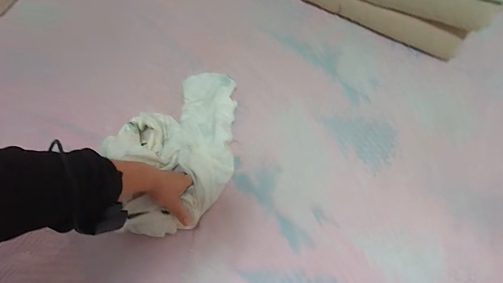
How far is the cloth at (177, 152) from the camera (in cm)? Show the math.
Edge pixels: (188, 76), (188, 229)
Real size ≈ 33.0 cm
Size in the image = 229 - 76 = 153 px
Focal length ≈ 280 px
Depth = focal length · real size / size in the image = 280 · 33.0 / 153 = 60.4 cm
